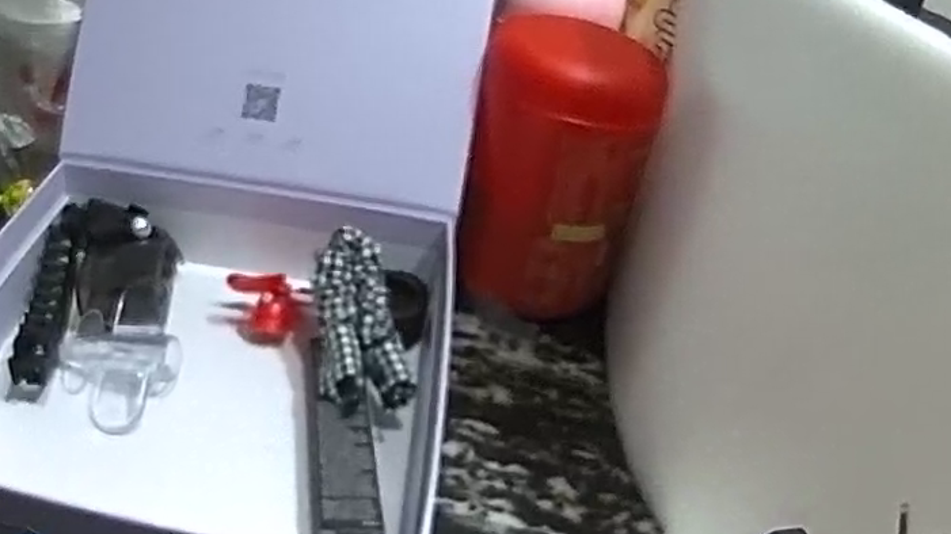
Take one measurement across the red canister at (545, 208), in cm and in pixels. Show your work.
Actual size: about 16.7 cm
Edges: (522, 315), (588, 20)
Size in pixels = sqrt((588 - 522)^2 + (315 - 20)^2) = 302 px
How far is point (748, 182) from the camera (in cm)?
31.0
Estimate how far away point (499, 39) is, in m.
0.42
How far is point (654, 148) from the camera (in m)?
0.42
